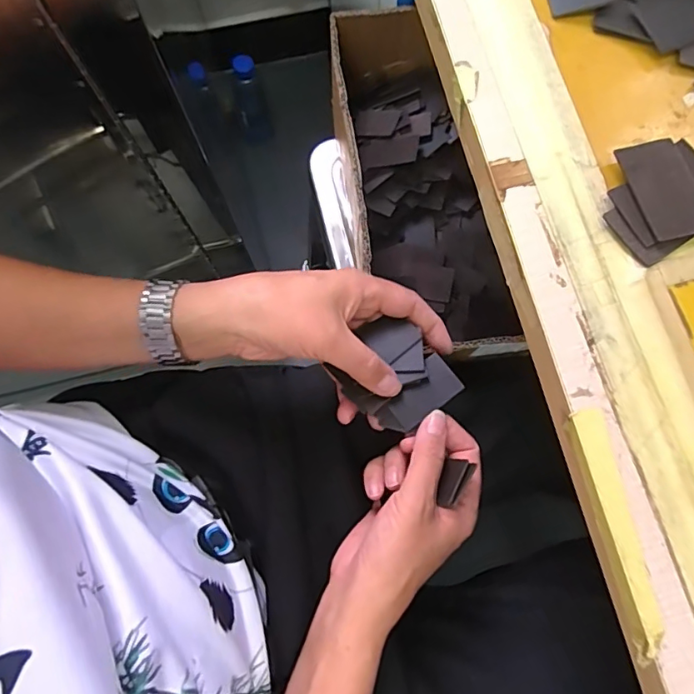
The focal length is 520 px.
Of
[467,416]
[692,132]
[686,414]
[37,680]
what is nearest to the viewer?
[37,680]

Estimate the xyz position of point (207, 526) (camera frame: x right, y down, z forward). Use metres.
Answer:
(-0.084, 0.108, 0.323)

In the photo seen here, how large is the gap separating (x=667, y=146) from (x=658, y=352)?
0.113 meters

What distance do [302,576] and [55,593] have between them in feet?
0.643

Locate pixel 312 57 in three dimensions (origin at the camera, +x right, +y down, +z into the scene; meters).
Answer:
(-0.080, -0.682, 1.194)

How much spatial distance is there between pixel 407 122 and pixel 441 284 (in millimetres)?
179

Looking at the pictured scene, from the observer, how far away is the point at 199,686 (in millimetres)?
264

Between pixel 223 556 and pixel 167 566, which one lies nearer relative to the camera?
pixel 167 566

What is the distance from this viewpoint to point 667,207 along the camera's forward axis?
0.252 m

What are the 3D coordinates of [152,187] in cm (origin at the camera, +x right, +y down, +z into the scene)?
(-17.8, -14.8, 48.4)

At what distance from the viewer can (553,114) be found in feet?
0.905

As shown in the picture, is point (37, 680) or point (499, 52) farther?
point (499, 52)

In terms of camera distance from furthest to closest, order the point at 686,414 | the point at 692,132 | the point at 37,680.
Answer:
the point at 692,132
the point at 686,414
the point at 37,680

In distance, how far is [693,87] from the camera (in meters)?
0.276

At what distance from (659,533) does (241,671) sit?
226 mm

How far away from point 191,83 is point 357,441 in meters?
0.877

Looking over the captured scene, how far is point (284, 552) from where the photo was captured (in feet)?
1.252

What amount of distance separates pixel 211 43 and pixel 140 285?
1.024 metres

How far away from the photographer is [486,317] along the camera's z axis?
529 millimetres

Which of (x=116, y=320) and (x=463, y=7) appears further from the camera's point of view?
(x=116, y=320)

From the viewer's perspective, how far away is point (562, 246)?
0.260 m

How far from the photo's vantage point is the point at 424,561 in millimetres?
332

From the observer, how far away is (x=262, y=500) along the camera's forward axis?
1.267 ft
